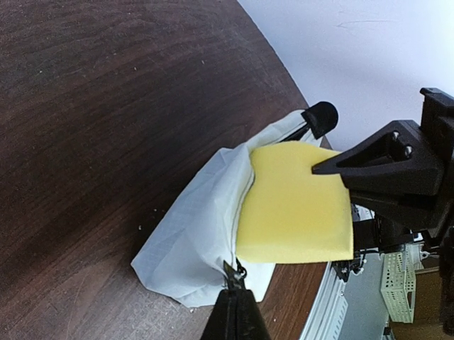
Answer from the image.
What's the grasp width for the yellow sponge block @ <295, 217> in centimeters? ~6.1 cm.
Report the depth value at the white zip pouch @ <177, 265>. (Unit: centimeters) ~13.1 cm.
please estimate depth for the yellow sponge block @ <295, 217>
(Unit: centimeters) ~12.4 cm.
